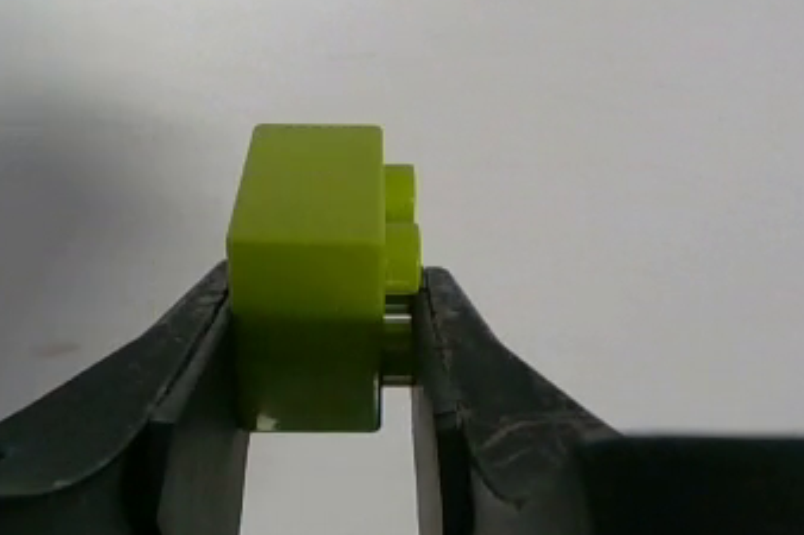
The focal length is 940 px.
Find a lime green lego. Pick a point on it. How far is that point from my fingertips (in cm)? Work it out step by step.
Where the fingertips would meet: pixel (333, 285), depth: about 14.9 cm
Lime green lego: pixel (312, 243), depth: about 11.4 cm
Forward = object depth - fingertip depth = 11.4 - 14.9 = -3.5 cm
Right of the fingertips: about -0.1 cm
Down from the fingertips: about -0.9 cm
Total distance = sqrt(forward^2 + right^2 + down^2) = sqrt((-3.5)^2 + (-0.1)^2 + (-0.9)^2) = 3.6 cm
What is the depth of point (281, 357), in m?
0.124
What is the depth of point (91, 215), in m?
0.222
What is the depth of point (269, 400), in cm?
12.7
